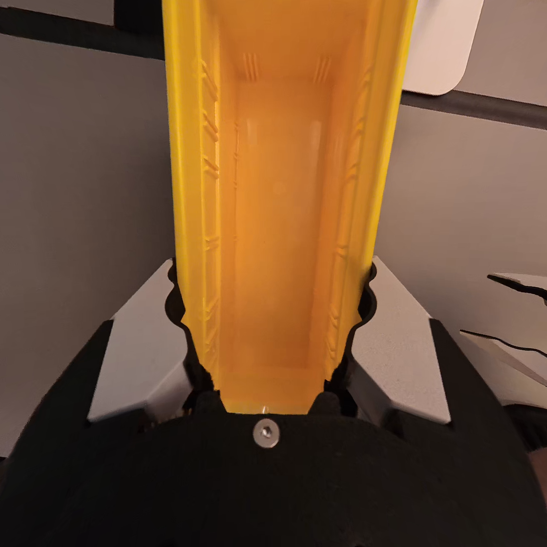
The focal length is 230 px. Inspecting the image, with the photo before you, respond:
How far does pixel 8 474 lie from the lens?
47mm

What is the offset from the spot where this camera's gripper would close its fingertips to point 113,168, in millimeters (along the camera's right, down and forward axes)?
(-194, -113, 126)

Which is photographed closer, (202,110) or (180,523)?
(180,523)

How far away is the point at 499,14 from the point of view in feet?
0.83

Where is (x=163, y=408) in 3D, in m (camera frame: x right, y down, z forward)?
(-0.031, 0.038, 0.065)

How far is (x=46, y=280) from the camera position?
0.995ft

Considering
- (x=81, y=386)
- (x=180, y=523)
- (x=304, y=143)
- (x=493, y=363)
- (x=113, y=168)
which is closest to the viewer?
(x=180, y=523)

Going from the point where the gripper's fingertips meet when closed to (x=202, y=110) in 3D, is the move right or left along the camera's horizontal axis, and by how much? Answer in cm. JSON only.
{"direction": "left", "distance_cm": 4.0}

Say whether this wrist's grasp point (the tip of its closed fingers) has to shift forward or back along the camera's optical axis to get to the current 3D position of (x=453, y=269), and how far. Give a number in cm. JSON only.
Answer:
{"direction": "forward", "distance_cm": 15.5}

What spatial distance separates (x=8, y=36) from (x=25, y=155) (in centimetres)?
12.0

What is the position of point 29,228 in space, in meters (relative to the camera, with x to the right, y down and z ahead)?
(-0.309, -0.057, 0.290)

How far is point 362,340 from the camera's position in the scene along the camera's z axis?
76 millimetres

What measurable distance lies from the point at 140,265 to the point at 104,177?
11.3 centimetres

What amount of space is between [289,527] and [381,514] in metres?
0.02

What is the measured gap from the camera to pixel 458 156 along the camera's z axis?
281mm

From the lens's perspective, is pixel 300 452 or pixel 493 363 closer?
pixel 300 452

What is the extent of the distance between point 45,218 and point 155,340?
0.34m

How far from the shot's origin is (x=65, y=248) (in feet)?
0.97

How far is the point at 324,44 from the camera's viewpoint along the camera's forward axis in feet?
0.51

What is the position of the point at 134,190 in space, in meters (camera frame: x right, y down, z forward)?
(-0.172, -0.103, 0.283)

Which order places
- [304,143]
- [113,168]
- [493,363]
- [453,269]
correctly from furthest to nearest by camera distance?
1. [493,363]
2. [453,269]
3. [113,168]
4. [304,143]

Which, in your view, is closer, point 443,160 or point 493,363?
point 443,160

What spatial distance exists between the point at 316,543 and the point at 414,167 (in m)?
0.34

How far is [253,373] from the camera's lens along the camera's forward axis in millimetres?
227

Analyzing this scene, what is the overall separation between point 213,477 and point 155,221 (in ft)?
0.99

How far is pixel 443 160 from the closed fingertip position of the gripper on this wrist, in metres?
0.28

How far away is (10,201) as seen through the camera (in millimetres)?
284
